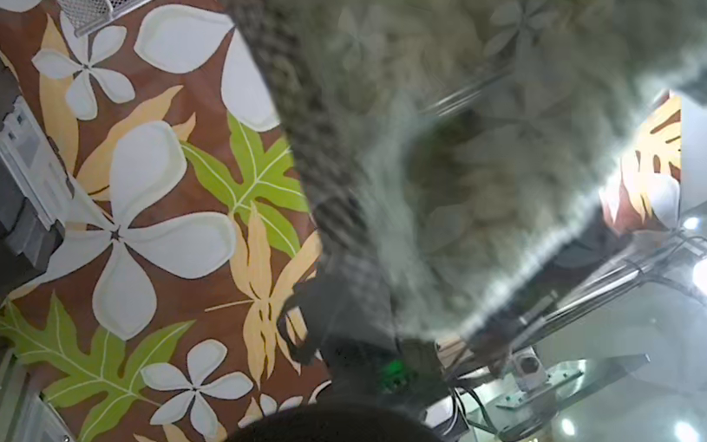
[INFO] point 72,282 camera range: 0.685 m.
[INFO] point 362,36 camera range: 0.106 m.
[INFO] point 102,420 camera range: 0.758 m.
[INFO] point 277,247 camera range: 0.729 m.
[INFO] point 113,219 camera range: 0.670 m.
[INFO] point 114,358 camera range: 0.730 m.
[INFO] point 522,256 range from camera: 0.112 m.
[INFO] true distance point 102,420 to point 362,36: 0.787 m.
